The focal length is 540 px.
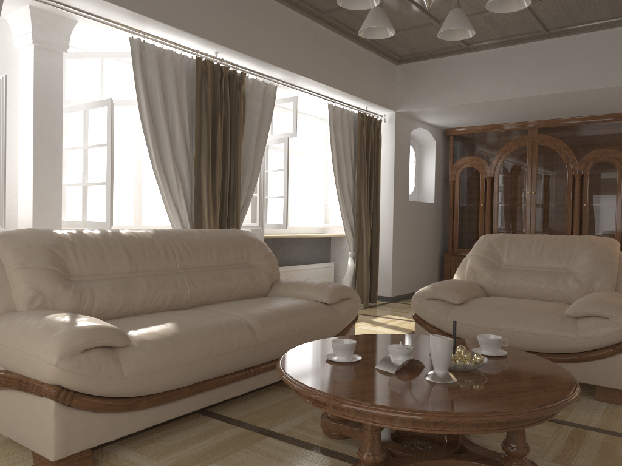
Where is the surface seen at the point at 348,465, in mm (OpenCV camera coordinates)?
(147, 917, 2121)

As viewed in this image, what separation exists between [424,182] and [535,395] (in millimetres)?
5970

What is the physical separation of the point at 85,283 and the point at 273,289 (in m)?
1.34

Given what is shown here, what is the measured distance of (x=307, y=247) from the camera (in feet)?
21.8

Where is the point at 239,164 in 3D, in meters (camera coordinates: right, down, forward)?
(-0.59, -0.57, 4.44)

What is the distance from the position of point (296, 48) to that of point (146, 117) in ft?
5.68

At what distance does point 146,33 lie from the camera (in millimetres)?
3700

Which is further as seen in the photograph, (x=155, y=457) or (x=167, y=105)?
(x=167, y=105)

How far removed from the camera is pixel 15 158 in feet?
12.4

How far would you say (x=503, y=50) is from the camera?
5727 millimetres

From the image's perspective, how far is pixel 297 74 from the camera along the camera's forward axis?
16.2 ft

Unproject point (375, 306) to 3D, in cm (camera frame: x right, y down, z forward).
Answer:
(74, 84, 615)

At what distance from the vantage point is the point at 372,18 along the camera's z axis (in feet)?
7.71

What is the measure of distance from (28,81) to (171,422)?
2473 mm

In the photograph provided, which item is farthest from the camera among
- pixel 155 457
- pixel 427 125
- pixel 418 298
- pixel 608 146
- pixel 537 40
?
pixel 427 125

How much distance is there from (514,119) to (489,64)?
1.27m

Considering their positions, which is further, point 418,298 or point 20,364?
point 418,298

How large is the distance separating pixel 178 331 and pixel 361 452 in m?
0.99

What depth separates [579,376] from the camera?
304 centimetres

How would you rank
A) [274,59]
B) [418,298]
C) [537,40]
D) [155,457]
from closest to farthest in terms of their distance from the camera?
[155,457]
[418,298]
[274,59]
[537,40]

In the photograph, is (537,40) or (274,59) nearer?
(274,59)

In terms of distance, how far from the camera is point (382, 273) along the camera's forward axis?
6600mm

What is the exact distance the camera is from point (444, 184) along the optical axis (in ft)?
25.5
